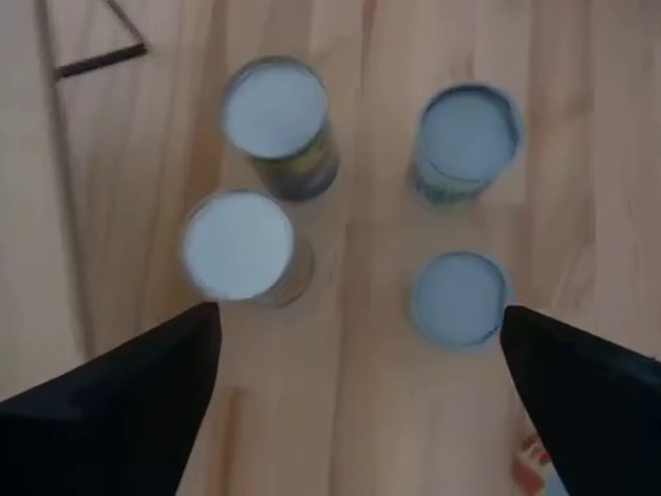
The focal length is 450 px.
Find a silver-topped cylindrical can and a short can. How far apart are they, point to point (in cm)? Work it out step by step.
Silver-topped cylindrical can: pixel (274, 117), depth ≈ 27.3 cm
Short can: pixel (247, 256), depth ≈ 26.0 cm
Gap in the image plane ≈ 8.6 cm
Depth gap = 27.3 − 26.0 = 1.3 cm
Straight-line distance = √(gap in the image plane² + depth gap²) = √(8.6² + 1.3²) = 8.7 cm
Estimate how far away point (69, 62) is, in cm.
40.6
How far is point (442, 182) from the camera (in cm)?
28.8
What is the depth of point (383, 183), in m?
0.361
